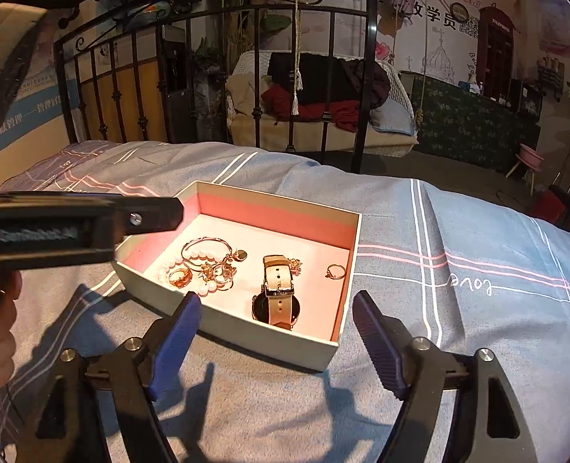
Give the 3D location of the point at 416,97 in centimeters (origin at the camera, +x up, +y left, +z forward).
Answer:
(117.0, -117.7, 172.7)

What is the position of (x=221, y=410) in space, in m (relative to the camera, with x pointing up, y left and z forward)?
(-0.122, 0.042, 0.132)

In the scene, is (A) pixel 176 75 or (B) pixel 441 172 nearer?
(A) pixel 176 75

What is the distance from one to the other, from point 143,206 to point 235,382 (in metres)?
0.13

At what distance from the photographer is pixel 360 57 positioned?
1398 mm

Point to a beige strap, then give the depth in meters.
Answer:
(278, 278), 0.166 meters

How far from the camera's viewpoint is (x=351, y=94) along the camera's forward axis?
124.8 cm

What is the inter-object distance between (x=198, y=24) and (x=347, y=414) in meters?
2.48

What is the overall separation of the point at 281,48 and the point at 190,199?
7.723 feet

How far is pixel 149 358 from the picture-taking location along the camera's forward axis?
0.204ft

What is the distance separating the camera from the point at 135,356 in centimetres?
6.1

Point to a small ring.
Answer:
(335, 271)

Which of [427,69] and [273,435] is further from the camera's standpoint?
[427,69]

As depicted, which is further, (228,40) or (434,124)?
(434,124)

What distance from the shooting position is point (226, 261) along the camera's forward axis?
25.0 cm

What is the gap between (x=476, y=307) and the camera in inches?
7.26

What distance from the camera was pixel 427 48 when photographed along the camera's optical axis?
5.518 feet

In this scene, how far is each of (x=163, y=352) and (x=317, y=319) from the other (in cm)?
15.6

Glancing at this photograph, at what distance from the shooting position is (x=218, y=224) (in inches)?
11.66
